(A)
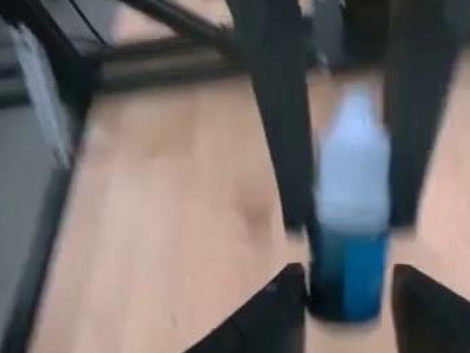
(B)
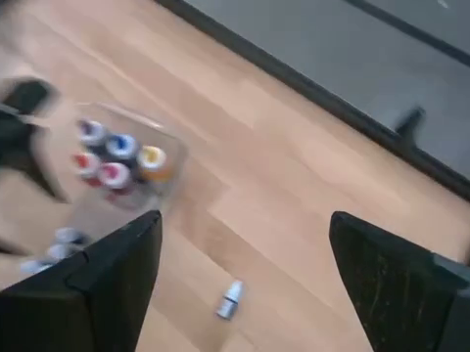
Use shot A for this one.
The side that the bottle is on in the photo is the right.
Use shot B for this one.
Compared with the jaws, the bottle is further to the left in the image.
